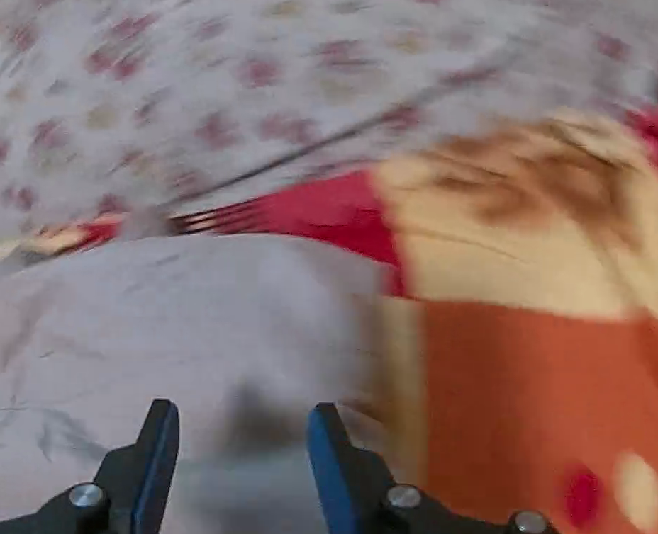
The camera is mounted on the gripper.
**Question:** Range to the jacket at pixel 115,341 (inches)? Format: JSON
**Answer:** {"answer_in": 7.6}

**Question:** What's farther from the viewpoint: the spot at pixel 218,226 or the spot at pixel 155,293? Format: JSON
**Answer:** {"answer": "spot at pixel 218,226"}

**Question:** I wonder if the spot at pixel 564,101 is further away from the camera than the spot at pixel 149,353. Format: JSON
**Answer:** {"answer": true}

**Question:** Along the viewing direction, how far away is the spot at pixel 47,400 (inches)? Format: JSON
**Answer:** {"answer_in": 6.8}

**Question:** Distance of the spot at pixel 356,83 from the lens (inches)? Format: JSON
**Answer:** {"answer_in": 12.3}

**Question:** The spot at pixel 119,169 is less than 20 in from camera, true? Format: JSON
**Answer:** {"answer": true}

